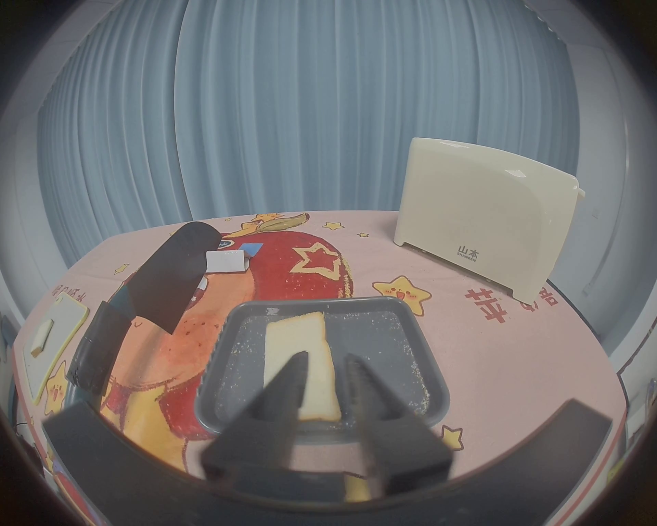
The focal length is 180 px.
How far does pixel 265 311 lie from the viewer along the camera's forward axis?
0.149 m

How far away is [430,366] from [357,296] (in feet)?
0.307

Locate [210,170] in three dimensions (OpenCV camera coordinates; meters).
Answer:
(-0.605, -0.480, 0.749)

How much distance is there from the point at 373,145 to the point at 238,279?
0.831 meters

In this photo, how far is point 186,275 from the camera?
163 mm

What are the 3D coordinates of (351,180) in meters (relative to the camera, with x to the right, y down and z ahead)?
(0.112, -0.403, 0.818)

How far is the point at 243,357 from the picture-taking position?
116 millimetres

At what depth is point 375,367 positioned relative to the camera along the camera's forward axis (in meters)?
0.113

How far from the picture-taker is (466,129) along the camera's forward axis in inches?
24.40

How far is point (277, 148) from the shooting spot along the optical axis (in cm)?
72.5

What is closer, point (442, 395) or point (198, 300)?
point (442, 395)

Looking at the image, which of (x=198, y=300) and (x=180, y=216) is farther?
(x=180, y=216)

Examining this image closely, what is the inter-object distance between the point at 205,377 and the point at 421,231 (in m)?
0.282

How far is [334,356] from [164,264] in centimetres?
17.4

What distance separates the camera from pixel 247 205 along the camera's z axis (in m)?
0.893

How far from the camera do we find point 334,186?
32.45 inches

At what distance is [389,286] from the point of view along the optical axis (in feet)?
0.622

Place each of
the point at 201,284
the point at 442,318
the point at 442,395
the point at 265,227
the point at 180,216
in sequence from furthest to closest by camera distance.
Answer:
the point at 180,216 > the point at 265,227 > the point at 201,284 > the point at 442,318 > the point at 442,395

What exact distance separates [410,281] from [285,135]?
2.750ft

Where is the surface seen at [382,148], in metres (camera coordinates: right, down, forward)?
(0.248, -0.531, 0.712)

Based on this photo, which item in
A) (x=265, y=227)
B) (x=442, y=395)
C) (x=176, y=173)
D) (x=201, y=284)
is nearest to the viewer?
(x=442, y=395)

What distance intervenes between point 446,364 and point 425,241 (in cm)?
17.1
